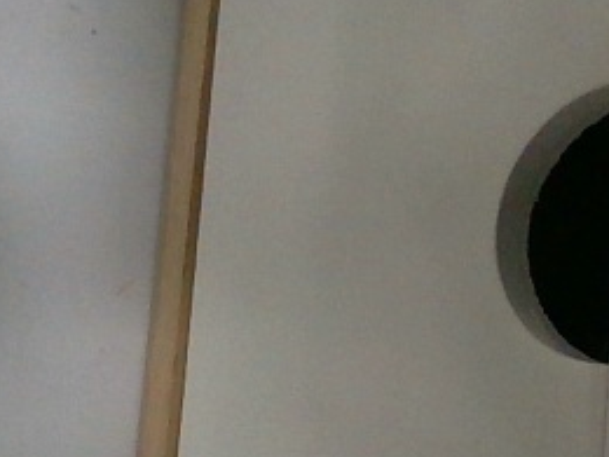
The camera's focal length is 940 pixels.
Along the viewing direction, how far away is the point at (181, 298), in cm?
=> roughly 22.2 centimeters
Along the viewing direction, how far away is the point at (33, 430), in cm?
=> roughly 20.4 centimeters
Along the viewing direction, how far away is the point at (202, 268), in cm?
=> roughly 21.8 centimeters
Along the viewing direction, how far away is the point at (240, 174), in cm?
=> roughly 21.4 centimeters
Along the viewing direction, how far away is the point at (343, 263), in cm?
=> roughly 18.1 centimeters
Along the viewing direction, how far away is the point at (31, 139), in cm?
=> roughly 21.3 centimeters
